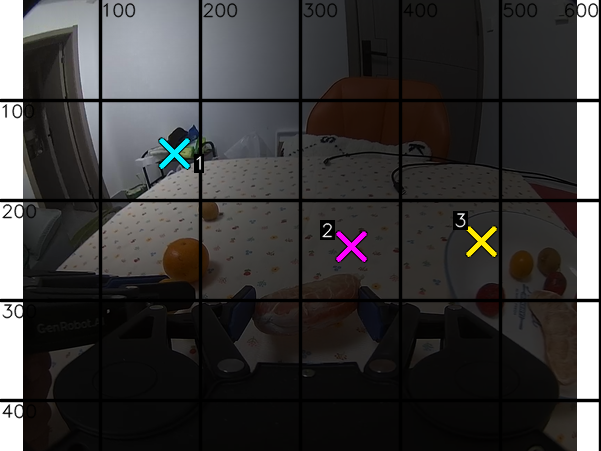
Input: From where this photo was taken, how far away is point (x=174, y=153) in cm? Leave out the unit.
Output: 169.8
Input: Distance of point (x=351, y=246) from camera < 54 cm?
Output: yes
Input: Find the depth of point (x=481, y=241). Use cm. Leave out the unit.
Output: 20.0
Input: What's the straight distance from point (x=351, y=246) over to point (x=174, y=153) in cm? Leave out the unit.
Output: 187.9
